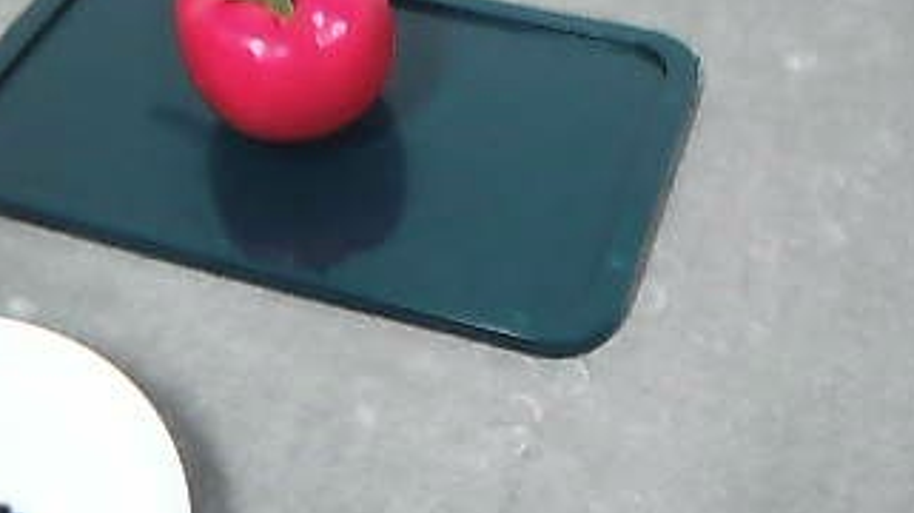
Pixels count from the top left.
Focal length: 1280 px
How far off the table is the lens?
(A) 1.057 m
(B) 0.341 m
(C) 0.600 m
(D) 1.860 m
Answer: B
